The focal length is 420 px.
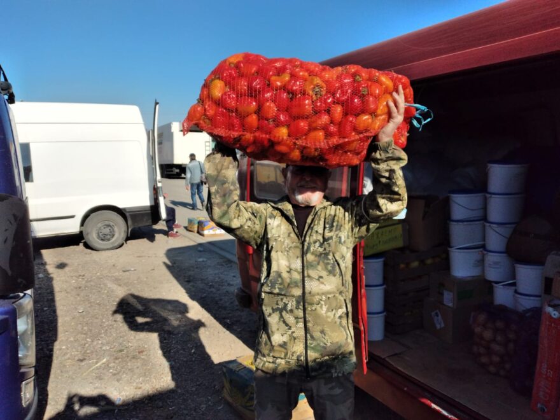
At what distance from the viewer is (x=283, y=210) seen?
7.42ft

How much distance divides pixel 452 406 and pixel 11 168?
3.20m

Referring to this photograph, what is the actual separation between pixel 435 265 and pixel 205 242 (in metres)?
6.56

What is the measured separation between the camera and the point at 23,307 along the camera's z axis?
8.21 ft

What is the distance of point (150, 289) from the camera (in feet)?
22.0

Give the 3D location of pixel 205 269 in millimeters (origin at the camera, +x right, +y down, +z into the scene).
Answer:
(-1376, 1095, 7742)

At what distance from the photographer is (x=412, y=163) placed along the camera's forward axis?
15.2 feet

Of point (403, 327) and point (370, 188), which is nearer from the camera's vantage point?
point (370, 188)

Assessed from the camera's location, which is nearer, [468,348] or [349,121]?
[349,121]

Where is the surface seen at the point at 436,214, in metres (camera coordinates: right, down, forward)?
(1.57, 0.05, 4.24)

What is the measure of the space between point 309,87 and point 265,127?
27 cm

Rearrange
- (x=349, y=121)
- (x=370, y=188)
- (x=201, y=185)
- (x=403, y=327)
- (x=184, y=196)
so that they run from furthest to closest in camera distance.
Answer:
1. (x=184, y=196)
2. (x=201, y=185)
3. (x=403, y=327)
4. (x=370, y=188)
5. (x=349, y=121)

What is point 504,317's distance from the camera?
3506 mm

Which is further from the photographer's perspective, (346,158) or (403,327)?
(403,327)

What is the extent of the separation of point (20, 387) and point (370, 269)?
110 inches

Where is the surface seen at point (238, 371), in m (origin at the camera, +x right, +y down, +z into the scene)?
(-0.34, 1.32, 3.44)

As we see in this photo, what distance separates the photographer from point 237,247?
4957 millimetres

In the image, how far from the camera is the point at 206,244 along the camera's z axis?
971 centimetres

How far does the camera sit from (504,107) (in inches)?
179

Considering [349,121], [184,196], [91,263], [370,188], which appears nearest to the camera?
[349,121]

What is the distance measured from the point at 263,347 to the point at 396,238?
7.51ft

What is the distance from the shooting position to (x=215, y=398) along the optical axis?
147 inches

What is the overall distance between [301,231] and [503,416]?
186 centimetres
